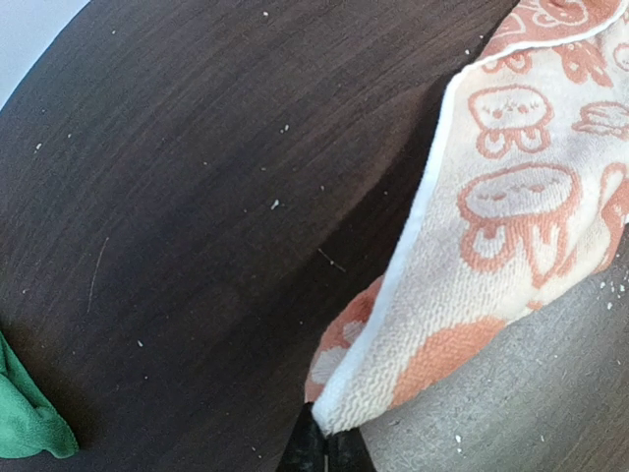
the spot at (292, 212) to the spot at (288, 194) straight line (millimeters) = 11
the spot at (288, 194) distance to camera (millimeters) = 179
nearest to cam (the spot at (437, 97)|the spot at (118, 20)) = spot at (437, 97)
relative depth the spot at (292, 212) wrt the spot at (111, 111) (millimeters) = -41
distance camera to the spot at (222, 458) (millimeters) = 159
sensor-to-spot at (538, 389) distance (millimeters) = 139
